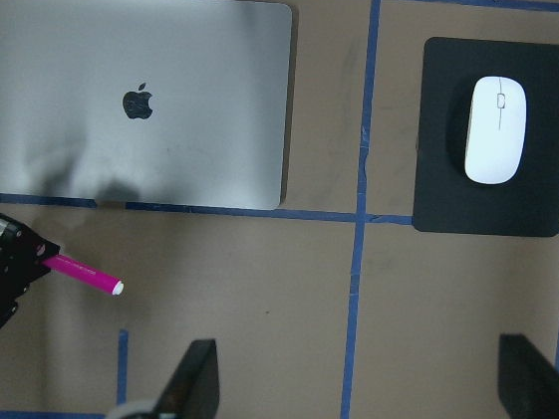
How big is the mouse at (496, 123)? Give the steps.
Real size ≈ 11.3 cm
Edges: (489, 184), (503, 76)
Size in pixels = sqrt((503 - 489)^2 + (184 - 76)^2) = 109 px
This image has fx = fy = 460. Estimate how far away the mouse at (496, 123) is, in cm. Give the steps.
Distance = focal length * real size / size in pixels = 460 * 11.3 / 109 = 47.7 cm
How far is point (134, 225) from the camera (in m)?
0.493
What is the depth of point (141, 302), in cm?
49.9
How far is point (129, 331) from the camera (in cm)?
50.1
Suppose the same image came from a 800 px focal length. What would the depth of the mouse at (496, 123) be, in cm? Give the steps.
Distance = focal length * real size / size in pixels = 800 * 11.3 / 109 = 82.9 cm
